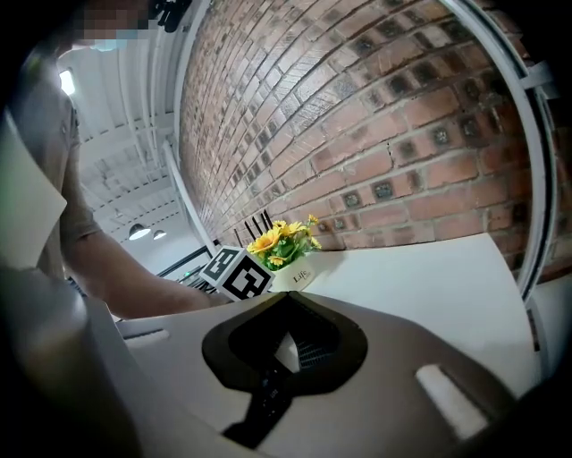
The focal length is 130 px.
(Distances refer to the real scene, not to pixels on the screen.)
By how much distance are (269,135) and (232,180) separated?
0.40m

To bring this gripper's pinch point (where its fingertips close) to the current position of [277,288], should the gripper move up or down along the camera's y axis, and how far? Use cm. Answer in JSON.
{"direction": "down", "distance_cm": 11.2}

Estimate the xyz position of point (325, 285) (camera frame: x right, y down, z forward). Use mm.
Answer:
(89, 144, 305)

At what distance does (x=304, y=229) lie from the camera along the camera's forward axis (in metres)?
0.35

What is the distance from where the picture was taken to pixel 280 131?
0.37 metres

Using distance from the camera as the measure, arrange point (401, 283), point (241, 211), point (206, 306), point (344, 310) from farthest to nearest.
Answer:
point (241, 211) → point (401, 283) → point (206, 306) → point (344, 310)

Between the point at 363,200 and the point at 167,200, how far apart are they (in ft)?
17.94

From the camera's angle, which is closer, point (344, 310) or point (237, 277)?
point (344, 310)

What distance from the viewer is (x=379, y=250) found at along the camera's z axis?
12.27 inches

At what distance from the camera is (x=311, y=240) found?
0.32m

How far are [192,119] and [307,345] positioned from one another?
1383mm

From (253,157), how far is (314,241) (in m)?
0.42

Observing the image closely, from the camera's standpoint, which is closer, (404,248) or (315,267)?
(404,248)

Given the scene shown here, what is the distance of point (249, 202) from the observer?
2.234ft

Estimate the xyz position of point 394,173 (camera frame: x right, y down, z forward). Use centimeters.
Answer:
(22.0, -11.1, 22.8)

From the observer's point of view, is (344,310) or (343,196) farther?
(343,196)

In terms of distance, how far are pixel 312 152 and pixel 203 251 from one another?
182.9 cm

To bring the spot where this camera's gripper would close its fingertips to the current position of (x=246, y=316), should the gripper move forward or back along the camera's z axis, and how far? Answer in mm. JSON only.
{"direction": "back", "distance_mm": 38}

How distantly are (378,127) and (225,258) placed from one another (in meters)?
0.37

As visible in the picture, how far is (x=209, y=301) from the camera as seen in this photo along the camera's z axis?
0.498ft

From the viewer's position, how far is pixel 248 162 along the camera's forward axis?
1.780 ft

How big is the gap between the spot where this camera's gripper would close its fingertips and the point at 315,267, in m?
0.32

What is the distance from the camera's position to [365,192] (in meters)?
0.29

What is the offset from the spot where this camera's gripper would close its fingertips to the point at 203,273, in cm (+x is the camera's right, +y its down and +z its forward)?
(-11.8, 1.6, 6.6)

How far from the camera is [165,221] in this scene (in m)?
4.00

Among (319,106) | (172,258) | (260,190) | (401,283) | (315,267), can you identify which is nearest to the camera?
(401,283)

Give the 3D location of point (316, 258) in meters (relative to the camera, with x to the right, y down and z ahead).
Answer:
(0.095, 0.110, 0.445)
